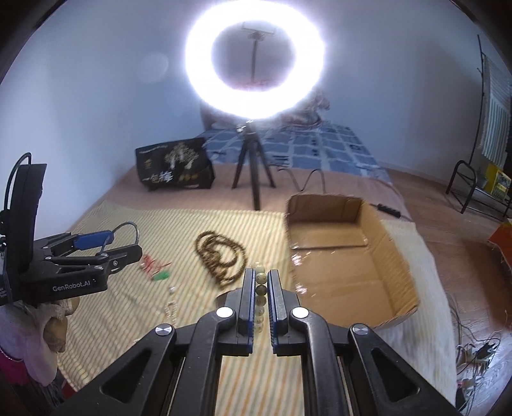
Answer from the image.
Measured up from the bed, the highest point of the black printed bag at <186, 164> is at 12.5 centimetres.
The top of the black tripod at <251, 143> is 15.4 centimetres above the bed.
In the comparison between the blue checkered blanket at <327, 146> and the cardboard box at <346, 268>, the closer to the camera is the cardboard box.
